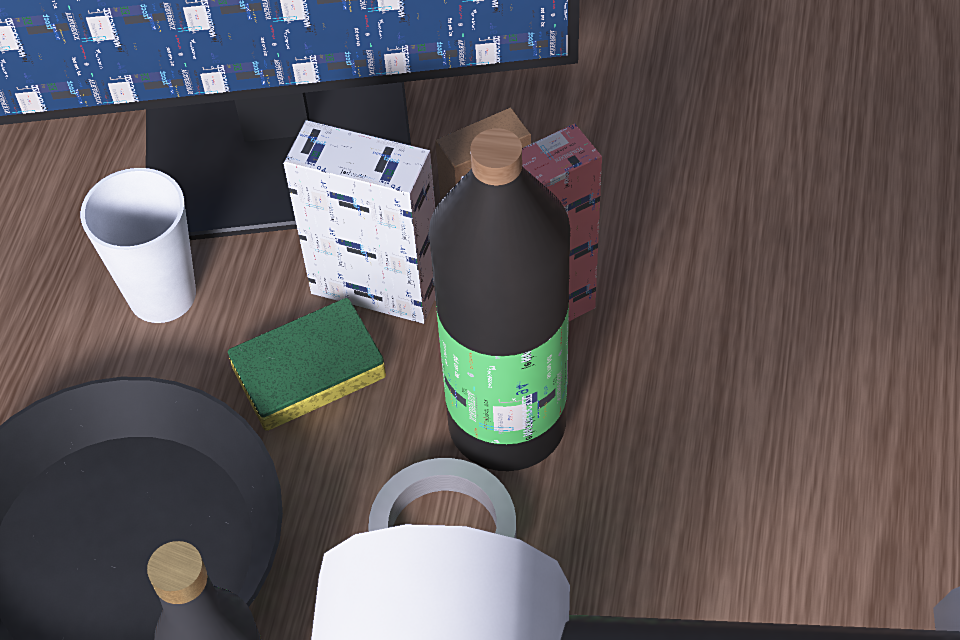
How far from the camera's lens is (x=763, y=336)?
1.227 m

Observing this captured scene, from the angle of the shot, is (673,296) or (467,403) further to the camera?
(673,296)

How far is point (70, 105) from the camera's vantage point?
126.7cm

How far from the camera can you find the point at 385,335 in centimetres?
124.0

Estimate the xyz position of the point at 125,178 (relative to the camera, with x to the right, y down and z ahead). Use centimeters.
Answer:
(-26.4, -10.5, 119.9)

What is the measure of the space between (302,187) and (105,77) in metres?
0.212

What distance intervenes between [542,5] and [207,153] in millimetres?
309

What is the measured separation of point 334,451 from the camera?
118.4 cm

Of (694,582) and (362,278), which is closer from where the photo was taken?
(694,582)

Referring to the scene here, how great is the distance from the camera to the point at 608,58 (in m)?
1.392

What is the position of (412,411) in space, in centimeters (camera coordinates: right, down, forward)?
(-5.0, 6.8, 120.1)

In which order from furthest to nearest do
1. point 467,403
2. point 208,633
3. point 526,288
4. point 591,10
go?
point 591,10, point 467,403, point 526,288, point 208,633

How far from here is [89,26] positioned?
1.200 metres

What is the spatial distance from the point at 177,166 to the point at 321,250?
0.634ft

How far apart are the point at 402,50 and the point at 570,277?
0.229 meters

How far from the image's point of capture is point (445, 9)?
1.226 meters

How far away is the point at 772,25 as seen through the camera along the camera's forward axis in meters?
1.407
